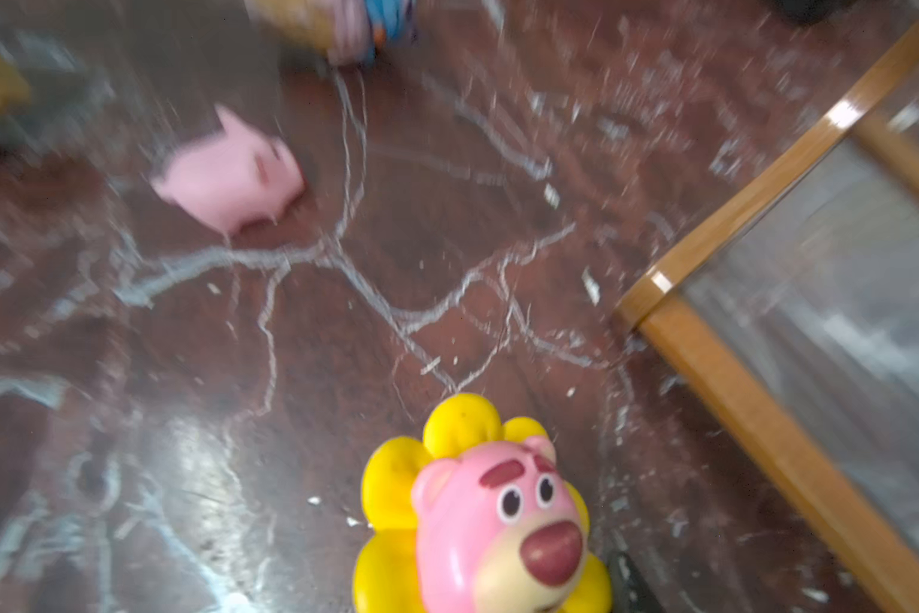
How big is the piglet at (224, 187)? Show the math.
Physical size: about 4.1 cm
Edges: (198, 220), (267, 137)
Size in the image = sqrt((267 - 198)^2 + (220 - 137)^2) = 108 px
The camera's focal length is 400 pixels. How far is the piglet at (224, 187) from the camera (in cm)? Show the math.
Distance = focal length * physical size / size in the image = 400 * 4.1 / 108 = 15.2 cm
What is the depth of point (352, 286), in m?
0.172
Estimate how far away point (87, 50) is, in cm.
19.4
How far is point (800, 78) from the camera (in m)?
0.255
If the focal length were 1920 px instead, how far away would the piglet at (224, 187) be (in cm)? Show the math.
Distance = focal length * physical size / size in the image = 1920 * 4.1 / 108 = 72.9 cm
